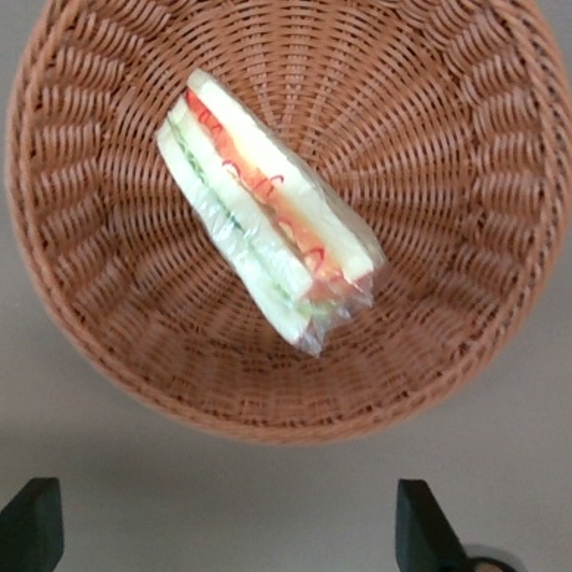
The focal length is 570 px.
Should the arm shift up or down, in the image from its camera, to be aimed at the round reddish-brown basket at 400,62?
up
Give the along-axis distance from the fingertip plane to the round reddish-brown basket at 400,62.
17.2 cm
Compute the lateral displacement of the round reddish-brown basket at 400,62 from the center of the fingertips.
right by 8.1 cm
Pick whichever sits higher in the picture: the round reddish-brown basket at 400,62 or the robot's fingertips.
the round reddish-brown basket at 400,62
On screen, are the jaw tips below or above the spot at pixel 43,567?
above
